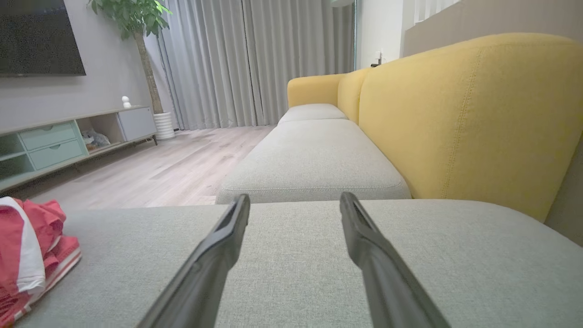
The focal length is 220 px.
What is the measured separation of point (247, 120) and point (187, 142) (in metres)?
1.147

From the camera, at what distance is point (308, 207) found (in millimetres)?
437

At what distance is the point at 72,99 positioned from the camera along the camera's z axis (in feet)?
6.976

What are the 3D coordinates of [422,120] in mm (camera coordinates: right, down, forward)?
(363, -174, 619)

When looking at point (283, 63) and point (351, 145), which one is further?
point (283, 63)

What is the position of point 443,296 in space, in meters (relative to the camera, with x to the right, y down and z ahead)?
(0.158, 0.119, 0.229)

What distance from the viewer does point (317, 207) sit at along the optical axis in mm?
430

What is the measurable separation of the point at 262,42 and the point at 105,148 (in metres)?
2.440

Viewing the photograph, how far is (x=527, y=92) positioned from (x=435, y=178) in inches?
9.75

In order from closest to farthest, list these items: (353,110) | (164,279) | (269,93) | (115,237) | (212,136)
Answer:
1. (164,279)
2. (115,237)
3. (353,110)
4. (212,136)
5. (269,93)

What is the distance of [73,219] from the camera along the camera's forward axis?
0.457m

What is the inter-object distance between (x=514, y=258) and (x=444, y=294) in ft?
0.428

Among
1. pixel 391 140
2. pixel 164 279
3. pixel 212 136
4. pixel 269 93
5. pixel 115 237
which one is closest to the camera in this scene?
pixel 164 279

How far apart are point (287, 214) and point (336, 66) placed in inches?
134.72

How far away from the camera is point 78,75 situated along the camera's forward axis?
212.7 centimetres

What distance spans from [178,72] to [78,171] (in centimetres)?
216.2

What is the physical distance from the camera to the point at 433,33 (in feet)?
3.685

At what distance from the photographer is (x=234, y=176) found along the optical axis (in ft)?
2.244

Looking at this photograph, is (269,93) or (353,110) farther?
(269,93)

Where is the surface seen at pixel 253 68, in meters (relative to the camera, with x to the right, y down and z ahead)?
(-0.584, -1.719, 3.372)

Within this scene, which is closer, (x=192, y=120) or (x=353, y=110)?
(x=353, y=110)

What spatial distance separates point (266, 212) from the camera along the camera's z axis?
420 mm

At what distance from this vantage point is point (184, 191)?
1459 mm
